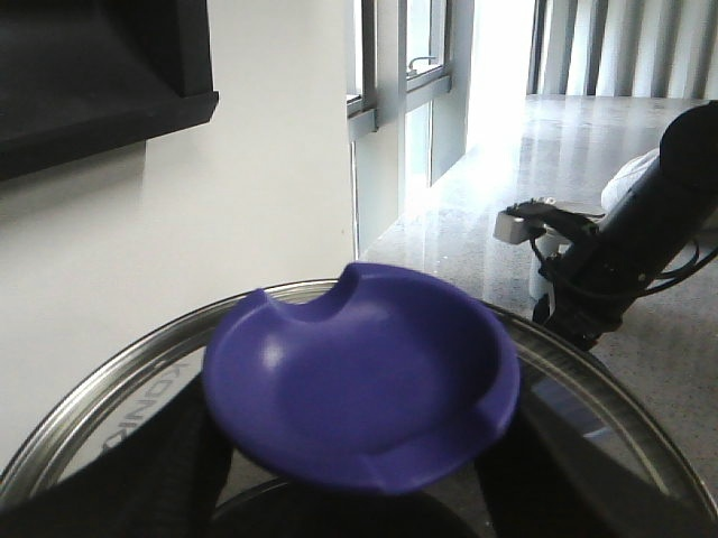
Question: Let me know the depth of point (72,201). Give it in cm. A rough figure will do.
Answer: About 40 cm.

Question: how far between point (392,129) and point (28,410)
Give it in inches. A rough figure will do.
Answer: That's roughly 58 in.

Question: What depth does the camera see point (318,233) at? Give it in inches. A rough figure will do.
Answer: I'd estimate 30 in.

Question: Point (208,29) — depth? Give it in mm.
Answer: It's 406 mm away.

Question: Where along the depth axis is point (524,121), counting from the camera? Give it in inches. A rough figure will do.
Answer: I'd estimate 73 in.

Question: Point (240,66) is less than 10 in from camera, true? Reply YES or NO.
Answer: NO.

